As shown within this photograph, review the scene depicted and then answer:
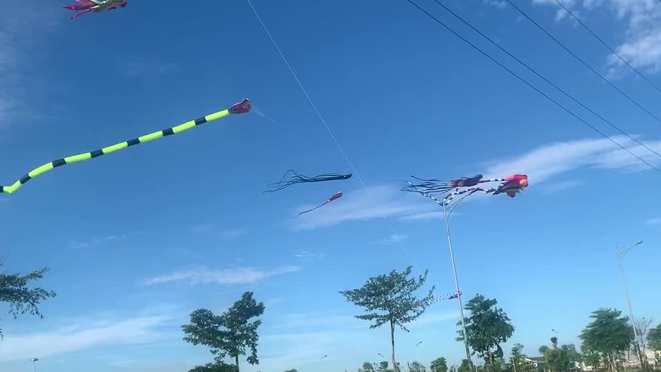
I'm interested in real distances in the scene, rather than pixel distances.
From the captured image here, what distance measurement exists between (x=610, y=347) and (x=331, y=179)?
184 ft

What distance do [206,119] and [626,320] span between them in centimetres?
6207

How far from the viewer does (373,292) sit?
30.8m

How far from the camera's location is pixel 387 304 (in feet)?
101

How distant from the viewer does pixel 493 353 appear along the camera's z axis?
3765 cm

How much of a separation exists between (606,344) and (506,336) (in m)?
25.4

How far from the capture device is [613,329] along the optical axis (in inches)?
2262

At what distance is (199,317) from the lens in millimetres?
30349

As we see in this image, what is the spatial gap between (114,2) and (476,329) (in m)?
35.0

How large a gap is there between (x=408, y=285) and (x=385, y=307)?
1.79 m

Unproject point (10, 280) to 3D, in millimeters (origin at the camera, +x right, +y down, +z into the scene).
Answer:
(-13258, 3914, 22823)

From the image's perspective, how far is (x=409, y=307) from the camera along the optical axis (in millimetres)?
30948

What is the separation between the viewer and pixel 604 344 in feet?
188

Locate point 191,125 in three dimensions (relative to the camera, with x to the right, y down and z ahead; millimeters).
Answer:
(-1652, -718, 6654)

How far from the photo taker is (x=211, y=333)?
3020 cm

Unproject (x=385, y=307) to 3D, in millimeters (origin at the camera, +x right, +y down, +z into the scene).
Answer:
(2935, 6603, 30823)

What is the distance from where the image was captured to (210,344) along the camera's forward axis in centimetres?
3038
